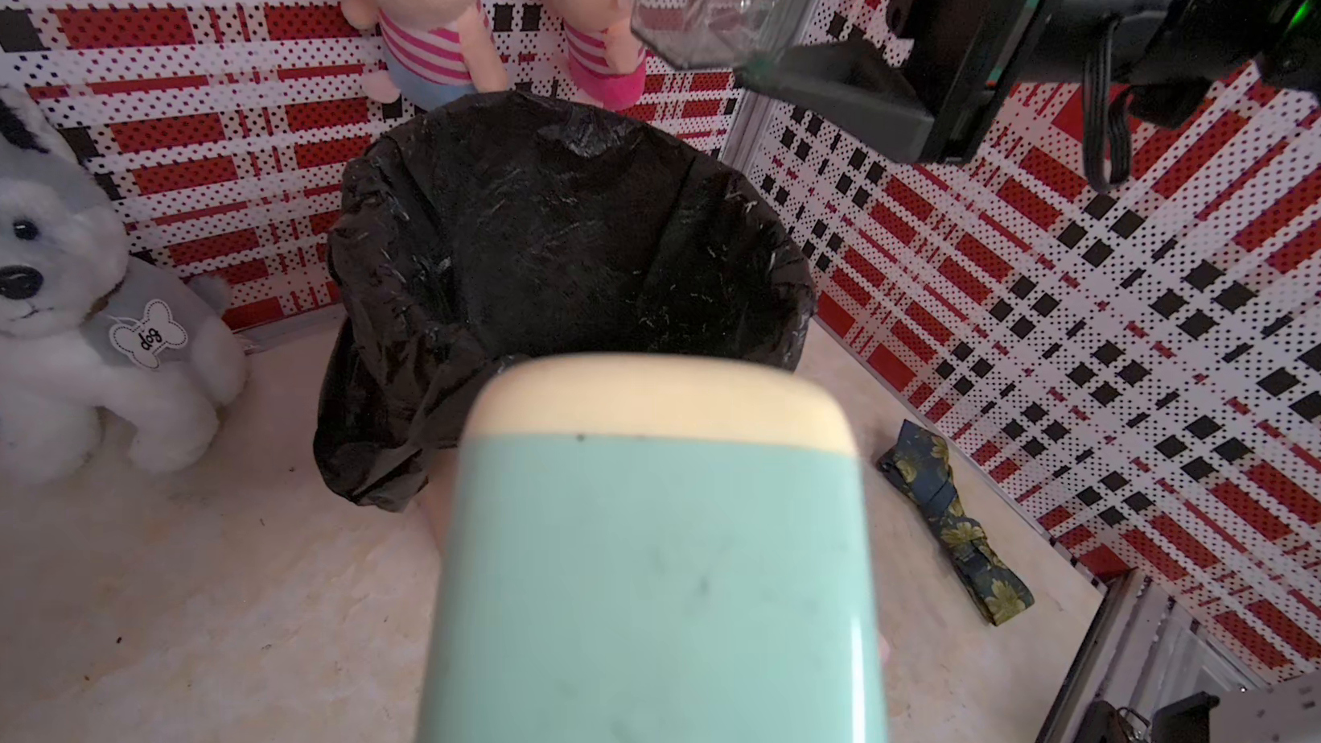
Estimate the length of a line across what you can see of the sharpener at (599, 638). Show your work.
True size ≈ 4.9 cm
Opposite edges: (430, 638), (877, 638)
Apparent size = 877 - 430 = 447 px
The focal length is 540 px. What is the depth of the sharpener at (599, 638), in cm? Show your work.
Distance from the camera = focal length * true size / apparent size = 540 * 4.9 / 447 = 5.9 cm
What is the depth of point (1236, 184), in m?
0.49
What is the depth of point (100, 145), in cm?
38.9
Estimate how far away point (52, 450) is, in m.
0.40
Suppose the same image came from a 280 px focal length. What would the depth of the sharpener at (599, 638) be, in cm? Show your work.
Distance from the camera = focal length * true size / apparent size = 280 * 4.9 / 447 = 3.1 cm
